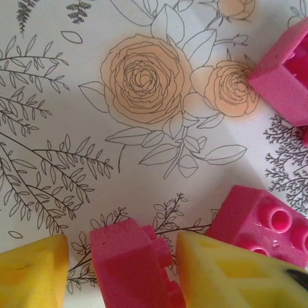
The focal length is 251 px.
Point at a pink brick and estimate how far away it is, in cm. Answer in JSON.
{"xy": [128, 269], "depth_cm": 7.4}
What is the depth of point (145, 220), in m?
0.107
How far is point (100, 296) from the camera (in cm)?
10.4
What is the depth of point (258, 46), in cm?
11.5
